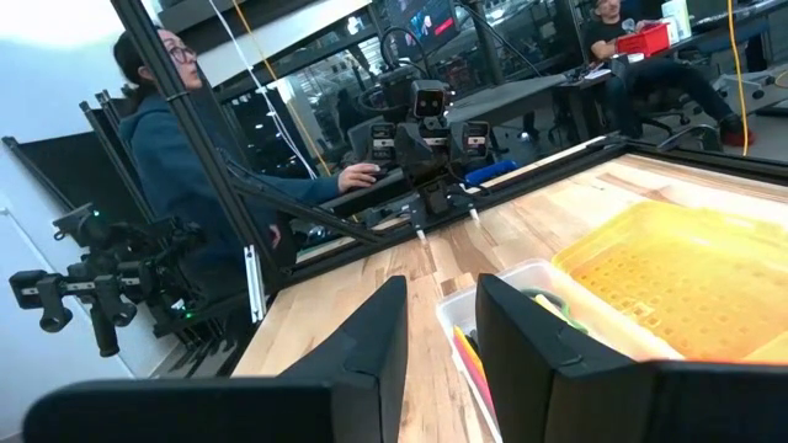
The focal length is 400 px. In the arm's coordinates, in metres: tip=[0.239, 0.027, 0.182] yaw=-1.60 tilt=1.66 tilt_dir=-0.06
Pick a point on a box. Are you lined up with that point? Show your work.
Box: pixel (536, 278)
Going straight down, the gripper lands: below the picture
Error right in the picture ≈ 0.073 m
Error up in the picture ≈ 0.302 m
Picture right, in the arm's axes = (cos(yaw), sin(yaw)) = (cos(-1.60), sin(-1.60)) = (-0.029, -1.000)
Picture up, in the arm's axes = (-sin(yaw), cos(yaw)) = (1.000, -0.029)
Move = error right * picture right + error up * picture up = 0.073 * (-0.029, -1.000) + 0.302 * (1.000, -0.029) = (0.300, -0.082) m
New position = tip + move = (0.239, 0.027) + (0.300, -0.082) = (0.539, -0.055) m
Distance to move = sqrt(0.300^2 + (-0.082)^2) = 0.311 m
Lined up (within 0.02 m)? 0.311 >= 0.02, so no
